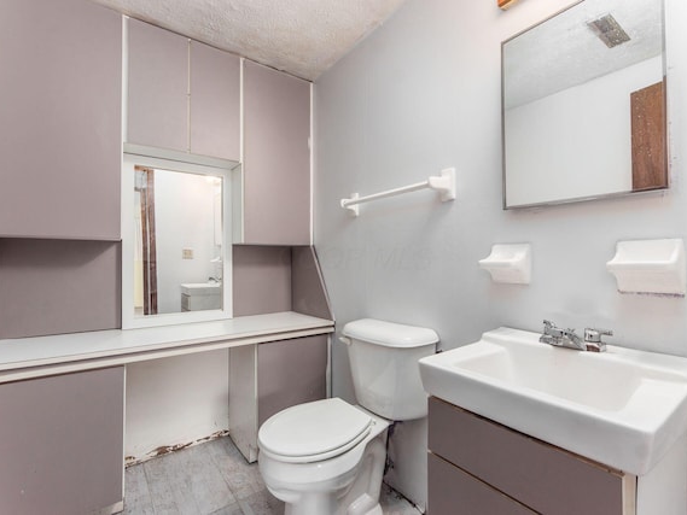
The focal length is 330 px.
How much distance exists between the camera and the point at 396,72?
5.01ft

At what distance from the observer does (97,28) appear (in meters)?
1.51

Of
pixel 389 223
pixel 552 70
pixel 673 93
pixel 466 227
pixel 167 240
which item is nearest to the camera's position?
pixel 673 93

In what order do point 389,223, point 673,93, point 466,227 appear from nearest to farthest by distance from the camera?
point 673,93
point 466,227
point 389,223

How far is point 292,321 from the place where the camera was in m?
1.98

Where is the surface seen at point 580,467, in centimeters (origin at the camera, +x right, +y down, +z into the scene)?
(43, 38, 59)

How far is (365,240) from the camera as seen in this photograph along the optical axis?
5.64 feet

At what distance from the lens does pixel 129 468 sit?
5.80 ft

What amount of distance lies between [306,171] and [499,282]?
4.66ft

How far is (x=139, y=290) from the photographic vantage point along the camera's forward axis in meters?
1.80

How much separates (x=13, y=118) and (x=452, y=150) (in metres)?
1.71

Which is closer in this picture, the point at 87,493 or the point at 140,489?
the point at 87,493

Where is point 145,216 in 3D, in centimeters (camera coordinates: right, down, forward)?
(-106, -22, 183)

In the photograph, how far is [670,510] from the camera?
0.68 m

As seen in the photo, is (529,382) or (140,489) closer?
(529,382)

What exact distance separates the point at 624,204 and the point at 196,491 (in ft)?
6.69

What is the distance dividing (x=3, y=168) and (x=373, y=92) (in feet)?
5.15

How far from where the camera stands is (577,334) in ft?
3.02

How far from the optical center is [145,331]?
172 centimetres

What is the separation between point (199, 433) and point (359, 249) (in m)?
1.46

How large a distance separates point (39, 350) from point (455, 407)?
156 centimetres

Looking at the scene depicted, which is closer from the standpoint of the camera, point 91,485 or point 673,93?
point 673,93

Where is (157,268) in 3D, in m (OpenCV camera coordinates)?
(-1.02, 0.06, 1.87)
